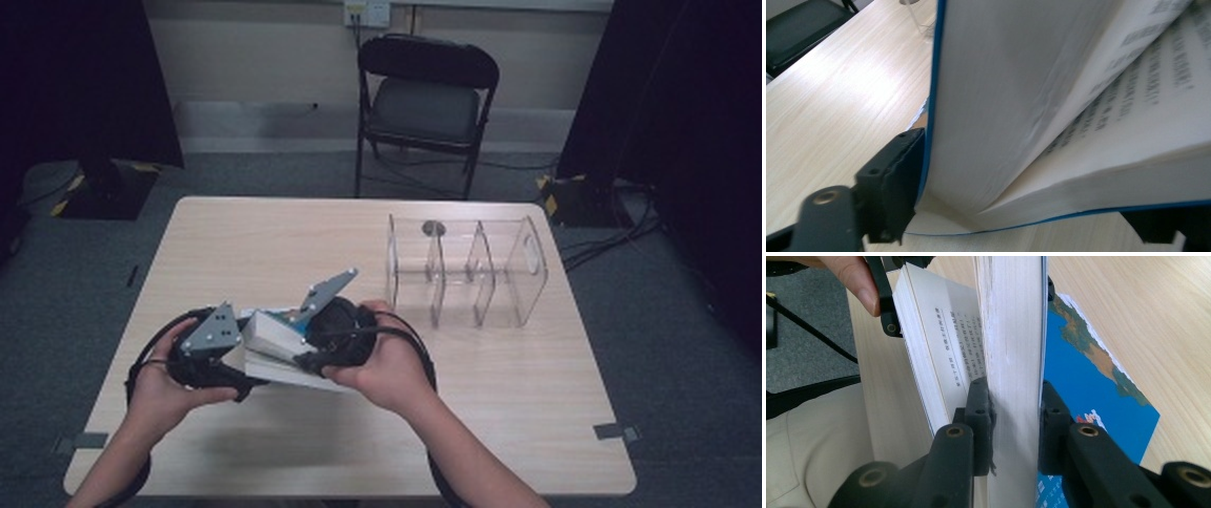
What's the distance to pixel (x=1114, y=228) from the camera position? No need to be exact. Approximately 7 inches.
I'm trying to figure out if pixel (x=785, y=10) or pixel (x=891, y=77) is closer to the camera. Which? That's pixel (x=891, y=77).
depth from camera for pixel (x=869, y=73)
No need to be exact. Looks like 13 inches.
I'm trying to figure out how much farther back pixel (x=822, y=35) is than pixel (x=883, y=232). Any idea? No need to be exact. 36 inches behind.
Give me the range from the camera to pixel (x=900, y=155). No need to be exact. I'd say 3 inches.
